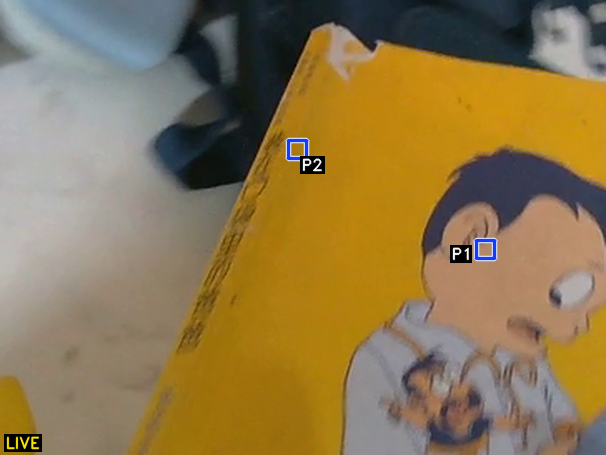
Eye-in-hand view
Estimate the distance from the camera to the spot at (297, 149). 16.4 cm.
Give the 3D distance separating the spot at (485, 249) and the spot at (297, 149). 5.2 cm.
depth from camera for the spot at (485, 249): 14.8 cm.
